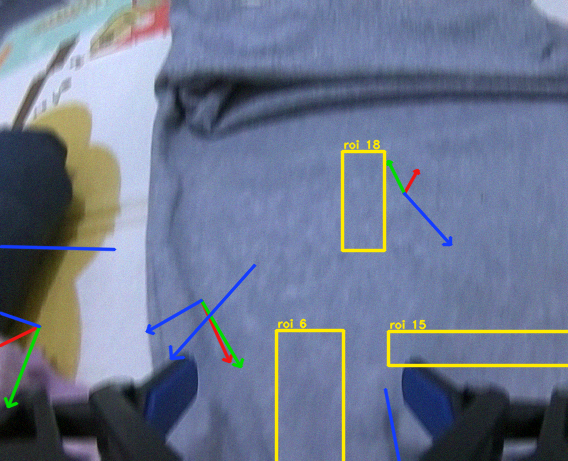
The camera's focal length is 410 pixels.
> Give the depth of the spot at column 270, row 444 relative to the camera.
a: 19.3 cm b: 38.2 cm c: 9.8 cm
a
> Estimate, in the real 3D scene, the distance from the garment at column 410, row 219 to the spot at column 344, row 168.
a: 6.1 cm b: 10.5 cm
a
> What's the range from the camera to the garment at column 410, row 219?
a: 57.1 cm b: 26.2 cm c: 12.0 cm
b
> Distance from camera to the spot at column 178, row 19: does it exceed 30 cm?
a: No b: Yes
b
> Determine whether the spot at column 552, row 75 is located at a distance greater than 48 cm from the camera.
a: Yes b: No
b
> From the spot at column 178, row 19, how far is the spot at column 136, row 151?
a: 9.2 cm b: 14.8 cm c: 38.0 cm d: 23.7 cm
b
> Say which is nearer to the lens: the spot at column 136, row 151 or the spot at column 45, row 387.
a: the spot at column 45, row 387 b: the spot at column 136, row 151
a
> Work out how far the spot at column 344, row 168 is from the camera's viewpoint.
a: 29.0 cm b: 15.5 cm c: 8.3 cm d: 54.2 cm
a
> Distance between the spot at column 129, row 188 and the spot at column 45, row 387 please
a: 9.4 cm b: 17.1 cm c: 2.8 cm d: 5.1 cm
b
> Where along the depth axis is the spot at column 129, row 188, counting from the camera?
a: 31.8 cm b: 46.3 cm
a
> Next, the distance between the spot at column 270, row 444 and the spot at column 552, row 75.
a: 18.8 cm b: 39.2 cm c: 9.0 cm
b
